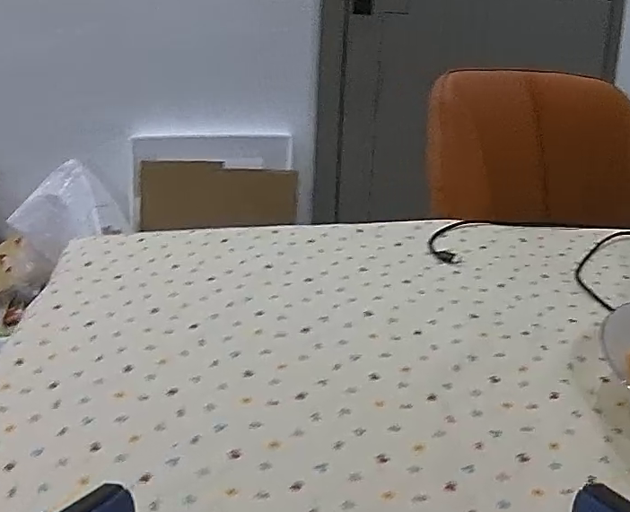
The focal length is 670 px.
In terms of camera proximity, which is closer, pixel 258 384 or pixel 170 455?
pixel 170 455

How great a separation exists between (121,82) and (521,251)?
4.776ft

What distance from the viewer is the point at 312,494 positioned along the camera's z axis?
1.199 ft

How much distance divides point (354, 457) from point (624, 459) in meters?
0.18

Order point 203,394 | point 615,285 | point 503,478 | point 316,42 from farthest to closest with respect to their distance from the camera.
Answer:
point 316,42 > point 615,285 > point 203,394 > point 503,478

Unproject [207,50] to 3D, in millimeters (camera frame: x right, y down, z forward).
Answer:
(-303, -580, 1807)

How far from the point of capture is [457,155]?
0.80 meters

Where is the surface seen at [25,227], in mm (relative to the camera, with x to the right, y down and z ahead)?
(-794, -94, 1721)

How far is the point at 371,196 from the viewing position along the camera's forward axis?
1992 millimetres

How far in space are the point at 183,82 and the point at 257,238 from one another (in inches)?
50.01

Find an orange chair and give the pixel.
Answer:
(553,151)

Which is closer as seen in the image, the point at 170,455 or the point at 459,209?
the point at 170,455

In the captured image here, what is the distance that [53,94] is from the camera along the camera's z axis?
1814 millimetres

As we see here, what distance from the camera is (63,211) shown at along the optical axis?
67.59 inches

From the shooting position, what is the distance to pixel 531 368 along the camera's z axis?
1.592 feet

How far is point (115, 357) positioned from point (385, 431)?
0.705ft

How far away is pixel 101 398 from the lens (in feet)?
1.45

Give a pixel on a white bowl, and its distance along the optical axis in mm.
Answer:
(625, 325), 488 mm

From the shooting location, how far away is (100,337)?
1.696ft
